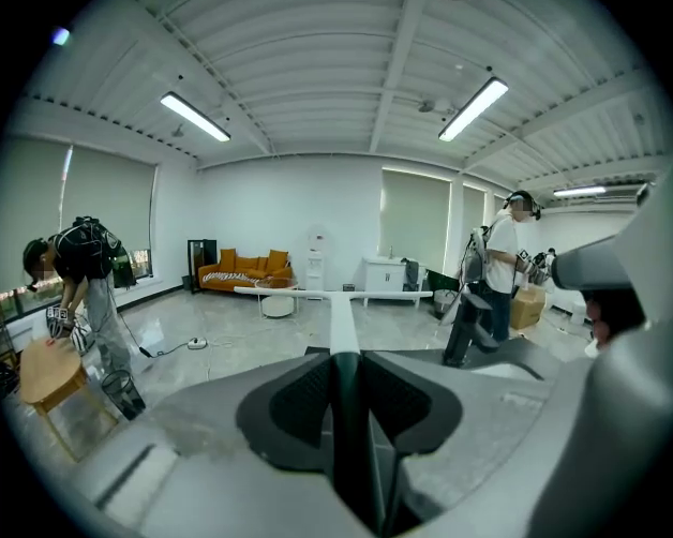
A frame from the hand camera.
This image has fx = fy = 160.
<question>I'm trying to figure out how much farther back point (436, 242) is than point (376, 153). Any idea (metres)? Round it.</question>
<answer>Approx. 0.5 m</answer>
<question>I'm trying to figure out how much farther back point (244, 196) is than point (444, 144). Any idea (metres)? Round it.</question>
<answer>Approx. 0.8 m</answer>
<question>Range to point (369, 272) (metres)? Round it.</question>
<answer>Approx. 2.4 m</answer>
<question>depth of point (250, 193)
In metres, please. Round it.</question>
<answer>Approx. 2.7 m</answer>
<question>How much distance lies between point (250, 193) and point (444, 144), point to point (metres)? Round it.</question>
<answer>Approx. 3.4 m</answer>
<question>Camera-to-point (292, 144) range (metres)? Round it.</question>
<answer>Approx. 2.3 m</answer>
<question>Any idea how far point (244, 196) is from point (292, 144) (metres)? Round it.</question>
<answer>Approx. 1.3 m</answer>
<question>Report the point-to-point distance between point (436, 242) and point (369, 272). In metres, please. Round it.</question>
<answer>Approx. 1.6 m</answer>
